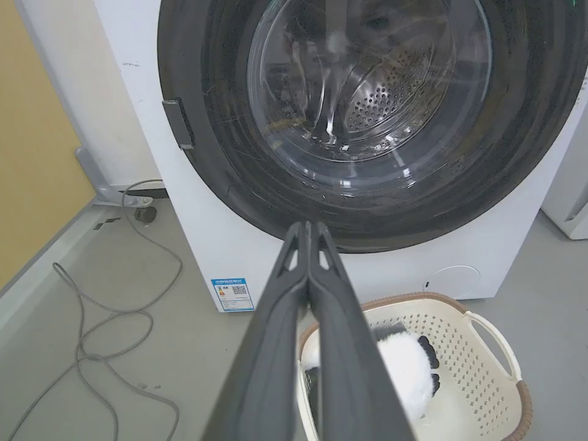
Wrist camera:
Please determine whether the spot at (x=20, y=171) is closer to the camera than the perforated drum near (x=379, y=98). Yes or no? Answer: no
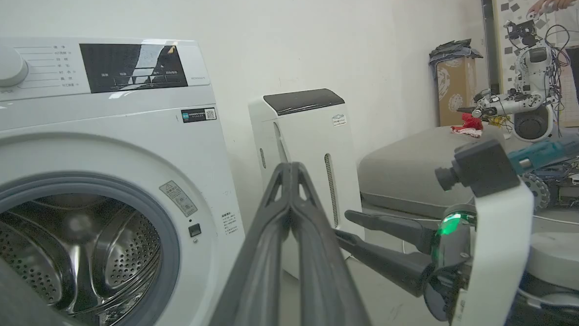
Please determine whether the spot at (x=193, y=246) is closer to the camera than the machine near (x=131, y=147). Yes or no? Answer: no
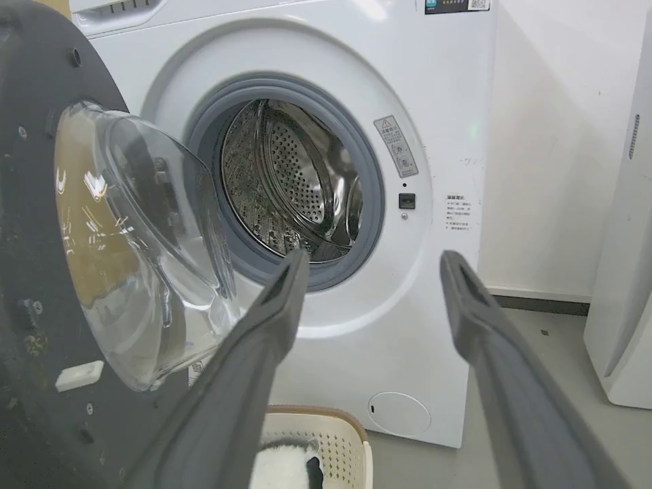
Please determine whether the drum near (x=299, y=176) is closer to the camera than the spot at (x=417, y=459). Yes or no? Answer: no
